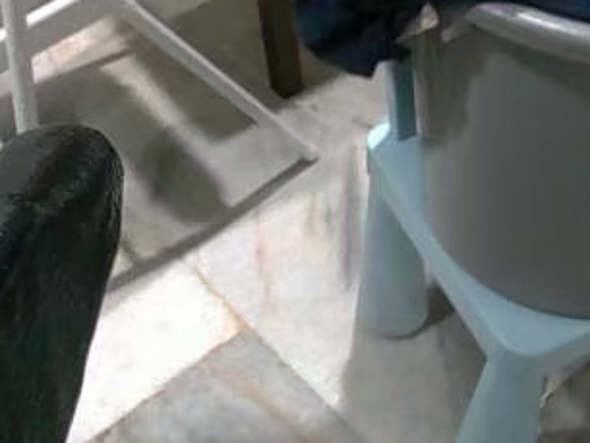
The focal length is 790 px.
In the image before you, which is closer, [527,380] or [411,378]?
[527,380]

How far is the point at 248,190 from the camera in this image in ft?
3.915

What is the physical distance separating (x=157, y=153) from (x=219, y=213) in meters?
0.167

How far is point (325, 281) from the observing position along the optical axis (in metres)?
1.079

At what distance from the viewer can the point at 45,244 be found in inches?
2.94

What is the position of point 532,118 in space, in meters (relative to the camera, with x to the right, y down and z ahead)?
(0.149, -0.064, 0.485)

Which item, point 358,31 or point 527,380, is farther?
point 527,380

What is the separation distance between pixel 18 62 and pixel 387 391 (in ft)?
1.837

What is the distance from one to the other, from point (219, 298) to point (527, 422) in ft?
1.484

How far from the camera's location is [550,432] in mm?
929

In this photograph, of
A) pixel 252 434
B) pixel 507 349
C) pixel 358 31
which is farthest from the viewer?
pixel 252 434

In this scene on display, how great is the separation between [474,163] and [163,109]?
83.8cm

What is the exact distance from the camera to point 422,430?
938 millimetres

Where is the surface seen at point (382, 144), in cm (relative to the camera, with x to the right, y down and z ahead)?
(9.1, -8.0, 81.5)

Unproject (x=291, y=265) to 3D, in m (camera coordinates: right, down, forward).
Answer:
(-0.004, 0.060, 1.101)

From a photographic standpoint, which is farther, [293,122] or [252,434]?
[293,122]

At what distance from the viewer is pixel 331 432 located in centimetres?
94.8

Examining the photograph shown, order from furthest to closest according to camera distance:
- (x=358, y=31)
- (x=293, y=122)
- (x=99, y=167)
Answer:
(x=293, y=122), (x=358, y=31), (x=99, y=167)

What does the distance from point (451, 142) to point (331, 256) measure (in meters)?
0.536

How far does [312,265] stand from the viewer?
1.097m

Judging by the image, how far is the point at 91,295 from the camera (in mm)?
93

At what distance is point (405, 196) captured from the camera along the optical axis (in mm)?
771

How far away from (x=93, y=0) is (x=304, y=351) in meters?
0.492
